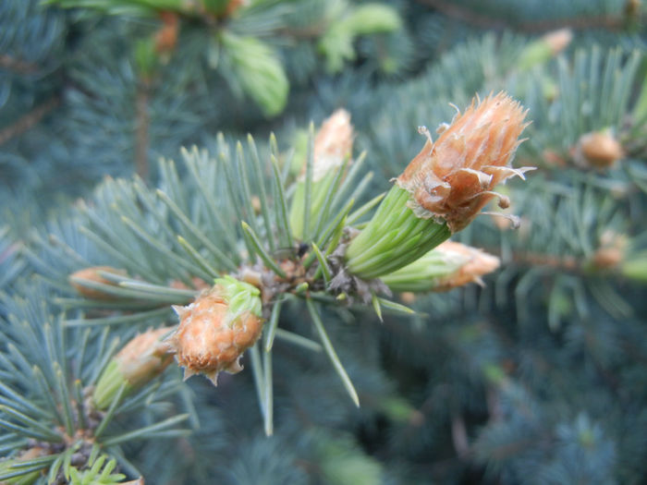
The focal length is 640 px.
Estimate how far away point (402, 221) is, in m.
0.068
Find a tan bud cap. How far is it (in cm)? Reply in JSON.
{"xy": [466, 163], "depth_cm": 6.3}
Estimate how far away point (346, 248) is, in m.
0.077
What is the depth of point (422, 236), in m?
0.067
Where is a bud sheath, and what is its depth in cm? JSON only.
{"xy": [217, 329], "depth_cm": 6.7}
